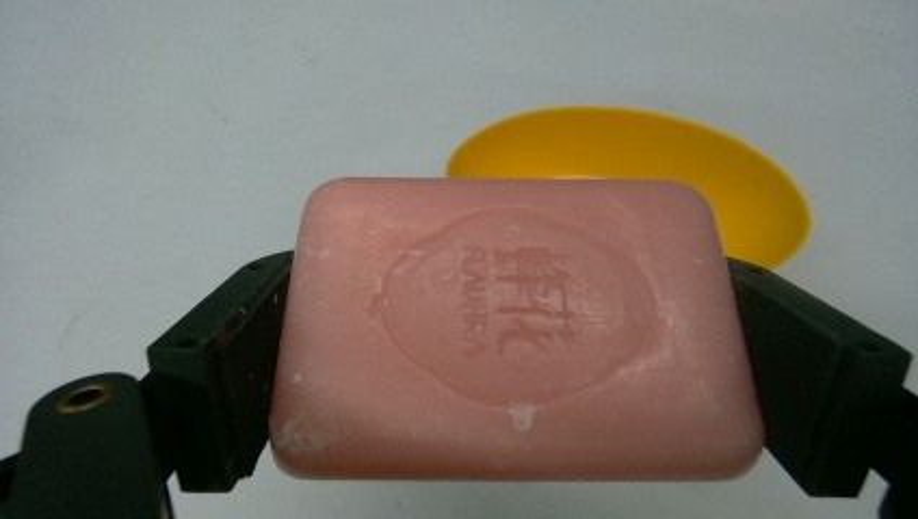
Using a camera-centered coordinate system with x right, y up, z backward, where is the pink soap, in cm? (0.8, -1.3, -7.1)
